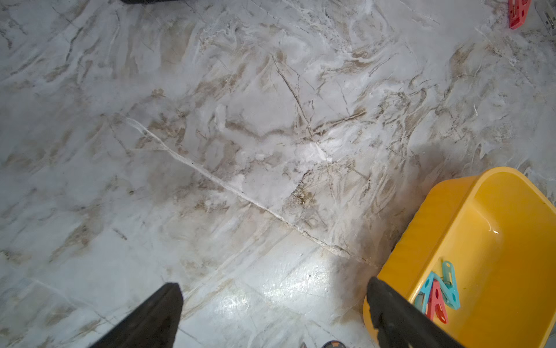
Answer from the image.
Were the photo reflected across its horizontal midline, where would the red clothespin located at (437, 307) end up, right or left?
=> right
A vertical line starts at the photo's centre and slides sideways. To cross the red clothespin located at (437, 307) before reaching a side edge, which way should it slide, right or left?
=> right
